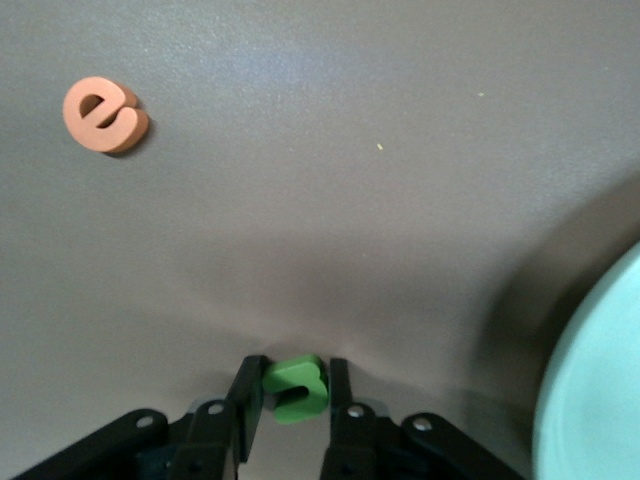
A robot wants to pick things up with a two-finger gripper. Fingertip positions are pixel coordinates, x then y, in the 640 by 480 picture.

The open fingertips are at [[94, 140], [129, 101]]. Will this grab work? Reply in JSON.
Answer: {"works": false, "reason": "too_narrow"}

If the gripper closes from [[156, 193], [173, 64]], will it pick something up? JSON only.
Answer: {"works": false, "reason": "slips"}

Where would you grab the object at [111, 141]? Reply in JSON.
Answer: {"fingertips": [[99, 181], [122, 51]]}

